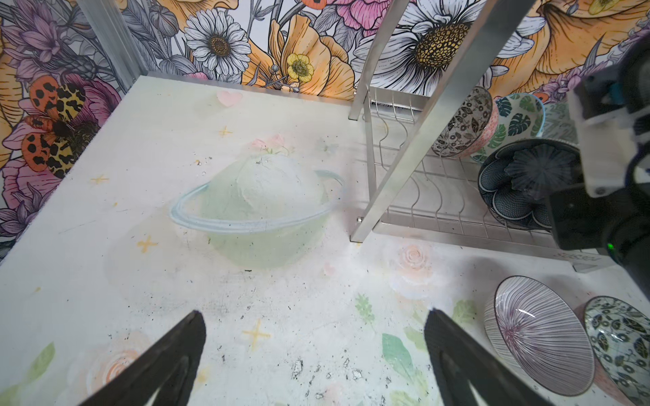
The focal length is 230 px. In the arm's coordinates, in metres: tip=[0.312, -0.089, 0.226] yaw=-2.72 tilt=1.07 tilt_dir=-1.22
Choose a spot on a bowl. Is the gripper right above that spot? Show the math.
Bowl: at (533, 327)
Going straight down, the gripper lands at: (290, 351)
Offset right in the image ≈ 0.316 m
Offset up in the image ≈ 0.024 m
Image right, in the arm's axes = (cos(yaw), sin(yaw)) = (cos(-2.72), sin(-2.72)) = (-0.912, -0.409)
Image up, in the arm's axes = (-sin(yaw), cos(yaw)) = (0.409, -0.912)
Move = offset right × image right + offset up × image up = 0.316 × (-0.912, -0.409) + 0.024 × (0.409, -0.912) = (-0.278, -0.151) m
New position = tip + move = (0.312, -0.089) + (-0.278, -0.151) = (0.034, -0.240) m
Length of the move = √((-0.278)² + (-0.151)²) = 0.316 m
Lined up (within 0.02 m)? 0.316 ≥ 0.02, so no
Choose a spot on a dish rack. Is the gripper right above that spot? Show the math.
Dish rack: at (438, 219)
Going straight down, the gripper lands at: (290, 351)
Offset right in the image ≈ 0.244 m
Offset up in the image ≈ 0.180 m
Image right, in the arm's axes = (cos(yaw), sin(yaw)) = (cos(-2.72), sin(-2.72)) = (-0.912, -0.409)
Image up, in the arm's axes = (-sin(yaw), cos(yaw)) = (0.409, -0.912)
Move = offset right × image right + offset up × image up = 0.244 × (-0.912, -0.409) + 0.180 × (0.409, -0.912) = (-0.149, -0.264) m
New position = tip + move = (0.312, -0.089) + (-0.149, -0.264) = (0.163, -0.353) m
Length of the move = √((-0.149)² + (-0.264)²) = 0.303 m
Lined up (within 0.02 m)? 0.303 ≥ 0.02, so no
